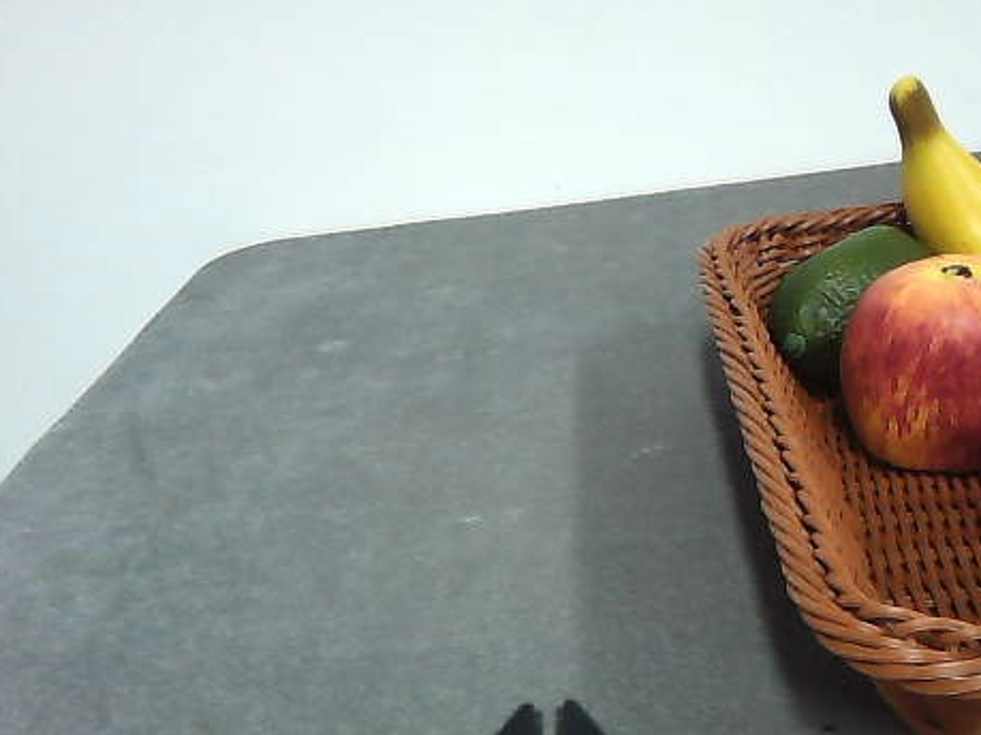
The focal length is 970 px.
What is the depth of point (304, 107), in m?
0.678
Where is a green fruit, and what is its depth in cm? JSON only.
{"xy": [817, 295], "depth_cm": 37.7}
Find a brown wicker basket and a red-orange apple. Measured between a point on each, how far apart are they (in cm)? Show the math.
Brown wicker basket: pixel (892, 556), depth: about 30.7 cm
Red-orange apple: pixel (950, 360), depth: about 30.7 cm
Difference in the image plane: about 6.5 cm
Depth difference = 30.7 - 30.7 = 0.0 cm
Distance = sqrt(difference in the image plane^2 + depth difference^2) = sqrt(6.5^2 + 0.0^2) = 6.5 cm
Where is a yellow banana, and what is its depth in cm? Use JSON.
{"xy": [958, 208], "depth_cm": 38.2}
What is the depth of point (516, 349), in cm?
50.6
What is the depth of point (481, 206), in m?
0.711
